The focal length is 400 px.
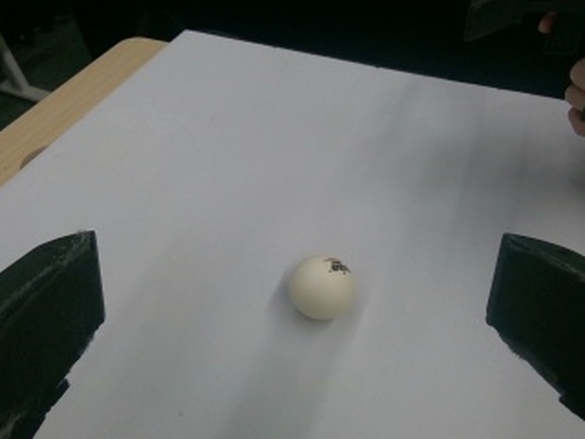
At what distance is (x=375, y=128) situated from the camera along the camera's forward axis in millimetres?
380

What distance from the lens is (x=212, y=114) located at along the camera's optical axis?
39.2 centimetres

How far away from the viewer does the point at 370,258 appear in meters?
0.291

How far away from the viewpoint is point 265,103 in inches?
15.89

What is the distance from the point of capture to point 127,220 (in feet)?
1.008

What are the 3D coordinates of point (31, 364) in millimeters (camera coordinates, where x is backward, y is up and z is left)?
(-60, -23, 42)

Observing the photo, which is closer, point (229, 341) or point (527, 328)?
point (527, 328)

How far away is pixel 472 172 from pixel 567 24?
124 mm

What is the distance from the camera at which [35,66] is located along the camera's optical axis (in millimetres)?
1704

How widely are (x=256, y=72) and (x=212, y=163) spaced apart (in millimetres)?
149

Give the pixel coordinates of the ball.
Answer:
(320, 286)

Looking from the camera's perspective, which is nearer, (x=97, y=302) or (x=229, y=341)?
(x=97, y=302)

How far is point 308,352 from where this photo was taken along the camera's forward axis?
24.6cm

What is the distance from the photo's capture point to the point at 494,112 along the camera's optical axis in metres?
0.396

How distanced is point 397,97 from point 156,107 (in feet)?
0.810

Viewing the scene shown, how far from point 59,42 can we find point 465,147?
2118 millimetres

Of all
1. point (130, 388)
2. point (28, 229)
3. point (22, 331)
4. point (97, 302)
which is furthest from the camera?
point (28, 229)

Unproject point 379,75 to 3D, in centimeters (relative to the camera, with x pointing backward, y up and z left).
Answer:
(-43.4, 15.4, -9.2)
